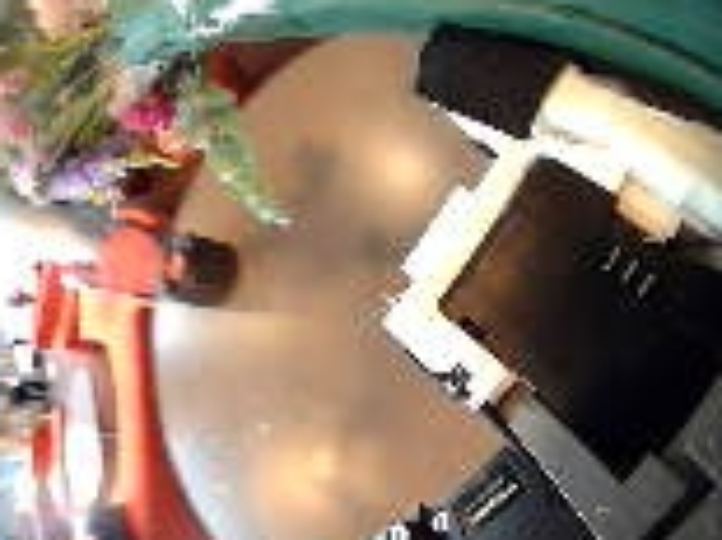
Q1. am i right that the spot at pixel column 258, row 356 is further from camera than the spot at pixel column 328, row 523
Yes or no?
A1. yes

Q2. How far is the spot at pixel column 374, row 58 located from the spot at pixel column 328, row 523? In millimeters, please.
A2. 635 millimetres

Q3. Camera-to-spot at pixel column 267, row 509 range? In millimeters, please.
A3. 420 millimetres

